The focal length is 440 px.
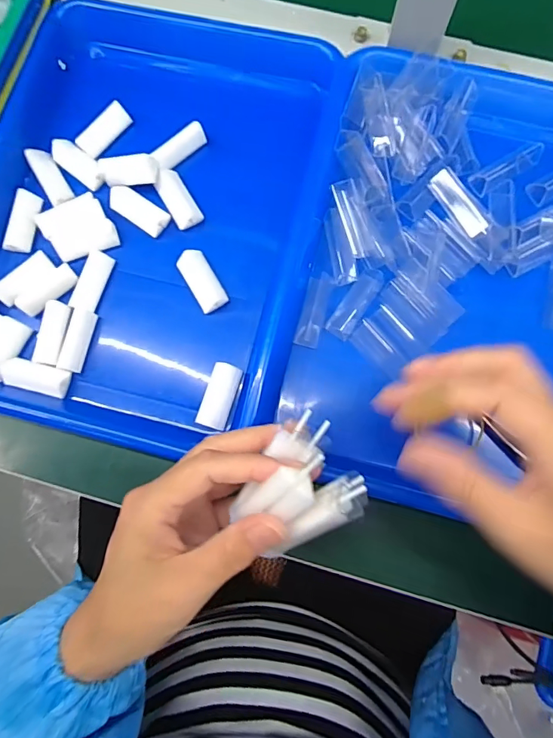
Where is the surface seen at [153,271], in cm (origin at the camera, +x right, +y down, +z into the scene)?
(-9.5, -7.5, 33.8)

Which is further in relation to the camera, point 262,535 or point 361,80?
point 361,80

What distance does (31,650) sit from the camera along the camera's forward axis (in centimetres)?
23.4

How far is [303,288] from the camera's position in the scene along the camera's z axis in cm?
33.0

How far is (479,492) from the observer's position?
0.653 feet

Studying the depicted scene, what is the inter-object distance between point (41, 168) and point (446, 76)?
318 millimetres

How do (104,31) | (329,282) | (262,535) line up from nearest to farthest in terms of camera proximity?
1. (262,535)
2. (329,282)
3. (104,31)

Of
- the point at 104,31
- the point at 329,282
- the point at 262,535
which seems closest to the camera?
the point at 262,535

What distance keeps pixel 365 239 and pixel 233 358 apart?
0.134 m

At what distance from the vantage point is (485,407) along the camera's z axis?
190 millimetres

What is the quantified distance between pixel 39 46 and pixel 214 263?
22.5 centimetres

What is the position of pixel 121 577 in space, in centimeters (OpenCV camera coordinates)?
(-7.8, 10.5, 22.1)

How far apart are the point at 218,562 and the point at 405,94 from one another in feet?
1.152

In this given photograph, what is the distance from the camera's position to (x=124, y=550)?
22.1cm

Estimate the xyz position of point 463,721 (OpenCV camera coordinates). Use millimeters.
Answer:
(144, 272, 339)

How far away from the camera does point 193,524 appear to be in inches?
10.27

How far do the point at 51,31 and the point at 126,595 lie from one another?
419 mm

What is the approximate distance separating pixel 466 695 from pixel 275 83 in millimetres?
822

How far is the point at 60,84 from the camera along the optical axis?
0.360m

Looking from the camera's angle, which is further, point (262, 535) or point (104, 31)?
point (104, 31)

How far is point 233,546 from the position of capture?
0.217m

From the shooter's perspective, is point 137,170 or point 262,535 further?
point 137,170

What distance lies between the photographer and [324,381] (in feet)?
1.089
